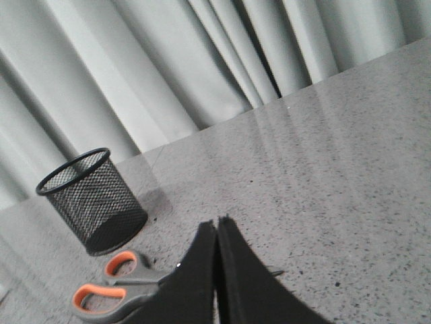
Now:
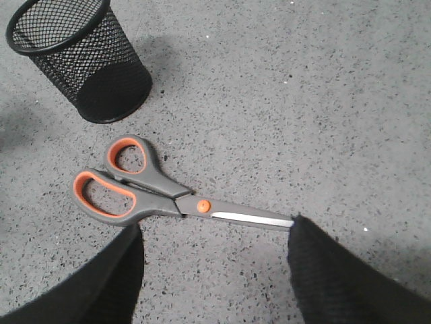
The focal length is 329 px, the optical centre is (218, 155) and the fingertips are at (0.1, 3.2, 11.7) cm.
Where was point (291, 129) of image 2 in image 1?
[255, 211]
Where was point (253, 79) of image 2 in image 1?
[224, 191]
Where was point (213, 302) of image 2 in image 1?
out of view
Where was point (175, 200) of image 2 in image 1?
[159, 284]
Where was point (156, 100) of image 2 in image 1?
[150, 226]
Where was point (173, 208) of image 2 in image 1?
[157, 289]
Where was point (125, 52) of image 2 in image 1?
[124, 195]
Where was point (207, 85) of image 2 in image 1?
[189, 205]
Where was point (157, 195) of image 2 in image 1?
[144, 284]
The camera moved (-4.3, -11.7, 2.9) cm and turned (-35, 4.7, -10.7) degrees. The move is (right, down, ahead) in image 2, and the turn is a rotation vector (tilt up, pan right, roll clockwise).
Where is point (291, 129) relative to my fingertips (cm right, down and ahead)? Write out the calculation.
Match in image 1: (255, 211)
Lens distortion: small
Without the rotation = (255, 211) rotated by (35, -4.7, 10.7) degrees = (238, 5)
Shift in y = 5 - 129 = -124 px
Pixels from centre = 5 - 155 = -150 px
Depth = (focal length * move down - pixels from centre * move ahead) / shift = (329 * (-11.7) - (-150) * 2.9) / (-124) = (-3849.3 - (-435)) / (-124) = -3414.3 / (-124) = 27.5 cm
Right of the camera = (x - centre x) * depth / focal length = (291 - 218) * 27.5 / 329 = 6.1 cm
Down from the camera = (y - centre y) * depth / focal length = (129 - 155) * 27.5 / 329 = -2.2 cm
Offset = (right, down, depth) - fingertips = (6.1, -2.2, 27.5) - (0.1, 3.2, 11.7) = (6.0, -5.4, 15.8) cm
If I closed now, would that point be between the fingertips? no
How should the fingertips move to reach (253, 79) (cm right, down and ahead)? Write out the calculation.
Match in image 1: (224, 191)
Lens distortion: small
Without the rotation = (224, 191) rotated by (35, -4.7, 10.7) degrees = (209, -27)
Shift in y = -27 - 79 = -106 px
Pixels from centre = -27 - 155 = -182 px
Depth = (focal length * move down - pixels from centre * move ahead) / shift = (329 * (-11.7) - (-182) * 2.9) / (-106) = (-3849.3 - (-527.8)) / (-106) = -3321.5 / (-106) = 31.3 cm
Right of the camera = (x - centre x) * depth / focal length = (253 - 218) * 31.3 / 329 = 3.3 cm
Down from the camera = (y - centre y) * depth / focal length = (79 - 155) * 31.3 / 329 = -7.2 cm
Offset = (right, down, depth) - fingertips = (3.3, -7.2, 31.3) - (0.1, 3.2, 11.7) = (3.2, -10.4, 19.6) cm
If I closed now, would that point be between the fingertips? no
